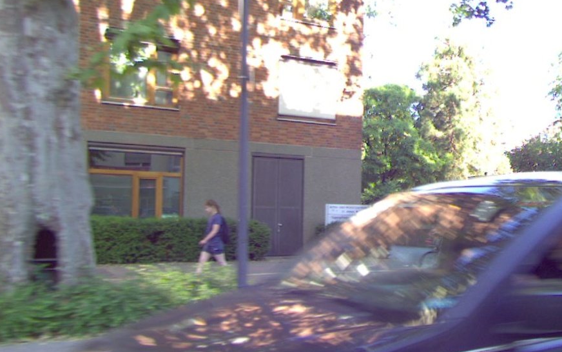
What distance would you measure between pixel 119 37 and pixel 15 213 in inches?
78.2

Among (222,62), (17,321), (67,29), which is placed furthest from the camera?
(222,62)

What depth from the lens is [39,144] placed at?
6827mm

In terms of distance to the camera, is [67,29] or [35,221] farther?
[67,29]

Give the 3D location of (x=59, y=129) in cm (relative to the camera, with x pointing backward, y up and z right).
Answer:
(-698, 44, -221)

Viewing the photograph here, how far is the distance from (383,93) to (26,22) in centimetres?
4215

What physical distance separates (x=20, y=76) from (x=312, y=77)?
1432 cm

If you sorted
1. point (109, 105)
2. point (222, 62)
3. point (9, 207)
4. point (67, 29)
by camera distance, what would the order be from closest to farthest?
point (9, 207), point (67, 29), point (109, 105), point (222, 62)

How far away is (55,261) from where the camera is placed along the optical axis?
6.79 metres

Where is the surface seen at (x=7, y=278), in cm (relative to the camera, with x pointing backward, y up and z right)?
(-652, -95, -256)

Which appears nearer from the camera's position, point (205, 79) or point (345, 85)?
point (205, 79)

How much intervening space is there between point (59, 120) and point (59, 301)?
179cm

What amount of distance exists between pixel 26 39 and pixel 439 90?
4229 cm

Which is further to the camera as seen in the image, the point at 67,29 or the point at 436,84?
the point at 436,84

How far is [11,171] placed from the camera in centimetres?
675

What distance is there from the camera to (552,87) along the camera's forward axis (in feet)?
171

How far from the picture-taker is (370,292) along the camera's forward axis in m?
2.87

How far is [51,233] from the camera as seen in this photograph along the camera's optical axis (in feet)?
22.5

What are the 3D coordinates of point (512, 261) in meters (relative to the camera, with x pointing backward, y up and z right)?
(-3.97, -0.54, 1.52)

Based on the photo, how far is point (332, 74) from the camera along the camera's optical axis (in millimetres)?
20884

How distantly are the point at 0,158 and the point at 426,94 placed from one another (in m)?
41.2

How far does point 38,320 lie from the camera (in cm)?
633

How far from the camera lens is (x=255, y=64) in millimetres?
19977
